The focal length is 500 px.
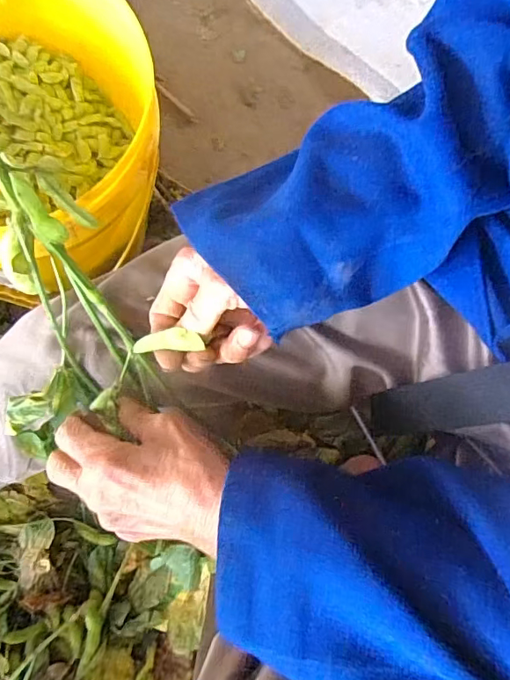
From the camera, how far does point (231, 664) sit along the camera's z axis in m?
0.273

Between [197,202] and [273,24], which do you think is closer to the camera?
[197,202]

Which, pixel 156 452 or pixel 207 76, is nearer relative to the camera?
pixel 156 452

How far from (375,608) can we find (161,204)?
0.529 metres

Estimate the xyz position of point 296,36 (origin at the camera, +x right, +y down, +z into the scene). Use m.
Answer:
(0.056, -0.440, 0.740)

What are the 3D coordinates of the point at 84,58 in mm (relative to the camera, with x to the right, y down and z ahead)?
(-173, -286, 492)

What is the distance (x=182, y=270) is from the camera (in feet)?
1.006

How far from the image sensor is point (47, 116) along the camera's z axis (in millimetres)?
465

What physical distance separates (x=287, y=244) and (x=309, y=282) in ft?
0.087

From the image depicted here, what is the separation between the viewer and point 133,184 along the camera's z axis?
0.410m

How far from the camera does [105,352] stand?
0.342 meters

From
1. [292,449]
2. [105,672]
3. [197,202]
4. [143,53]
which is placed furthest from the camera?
[292,449]

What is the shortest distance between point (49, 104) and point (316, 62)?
16.85 inches

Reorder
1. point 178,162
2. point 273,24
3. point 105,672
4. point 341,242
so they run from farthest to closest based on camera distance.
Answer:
point 273,24 > point 178,162 > point 105,672 > point 341,242

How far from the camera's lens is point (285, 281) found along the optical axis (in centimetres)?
28.3

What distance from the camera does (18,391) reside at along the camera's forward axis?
0.354m

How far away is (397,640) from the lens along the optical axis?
235mm

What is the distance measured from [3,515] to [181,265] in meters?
0.408

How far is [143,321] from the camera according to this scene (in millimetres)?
345

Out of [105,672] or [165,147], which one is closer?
[105,672]

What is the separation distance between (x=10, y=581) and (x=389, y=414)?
44.0 cm

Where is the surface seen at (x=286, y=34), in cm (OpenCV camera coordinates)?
(4.1, -44.3, 74.0)

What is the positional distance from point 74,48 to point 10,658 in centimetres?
60.6
